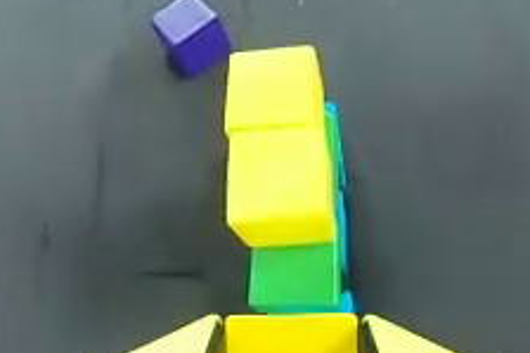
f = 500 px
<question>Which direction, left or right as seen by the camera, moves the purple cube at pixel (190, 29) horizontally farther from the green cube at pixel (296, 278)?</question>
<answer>left</answer>
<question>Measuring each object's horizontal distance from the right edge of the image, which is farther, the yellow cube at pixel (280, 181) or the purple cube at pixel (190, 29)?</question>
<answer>the purple cube</answer>
